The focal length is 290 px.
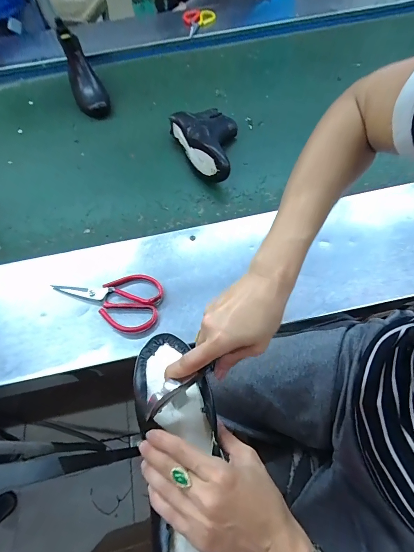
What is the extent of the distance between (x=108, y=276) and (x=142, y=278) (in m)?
0.066

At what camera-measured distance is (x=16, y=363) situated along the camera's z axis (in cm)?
46.2

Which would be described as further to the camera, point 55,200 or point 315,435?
point 55,200

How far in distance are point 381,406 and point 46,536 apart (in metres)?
1.212

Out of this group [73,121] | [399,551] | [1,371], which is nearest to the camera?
[399,551]

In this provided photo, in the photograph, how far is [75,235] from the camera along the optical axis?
613 mm

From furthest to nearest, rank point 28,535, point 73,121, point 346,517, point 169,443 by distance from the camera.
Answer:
point 28,535 > point 73,121 > point 346,517 > point 169,443

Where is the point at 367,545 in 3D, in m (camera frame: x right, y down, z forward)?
(0.196, 0.328, 0.349)

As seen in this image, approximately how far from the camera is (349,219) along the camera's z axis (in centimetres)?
56.3

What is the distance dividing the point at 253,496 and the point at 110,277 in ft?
1.318

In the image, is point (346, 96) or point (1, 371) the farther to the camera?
point (1, 371)

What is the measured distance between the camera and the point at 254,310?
0.865 feet

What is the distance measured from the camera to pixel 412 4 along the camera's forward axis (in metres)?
0.942

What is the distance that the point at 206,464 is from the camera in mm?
247

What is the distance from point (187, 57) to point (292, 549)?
112.2cm

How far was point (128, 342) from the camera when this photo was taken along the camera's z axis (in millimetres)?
475

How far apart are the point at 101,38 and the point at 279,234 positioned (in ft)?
5.389

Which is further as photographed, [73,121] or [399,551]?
[73,121]

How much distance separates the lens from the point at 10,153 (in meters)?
0.757

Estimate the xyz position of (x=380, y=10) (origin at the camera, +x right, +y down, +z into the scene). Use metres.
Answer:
(0.557, -0.854, 0.922)

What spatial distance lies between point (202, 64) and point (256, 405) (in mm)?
1008

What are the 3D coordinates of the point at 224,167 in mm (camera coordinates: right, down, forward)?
(36, -227, 602)

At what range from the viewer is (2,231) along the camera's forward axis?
0.637 metres
